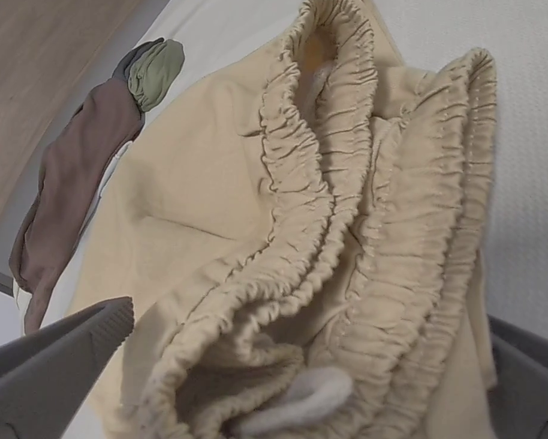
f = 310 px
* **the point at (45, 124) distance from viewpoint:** 0.74 meters
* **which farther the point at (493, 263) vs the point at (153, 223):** the point at (153, 223)
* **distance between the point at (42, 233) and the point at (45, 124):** 0.54 meters
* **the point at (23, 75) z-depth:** 0.68 meters
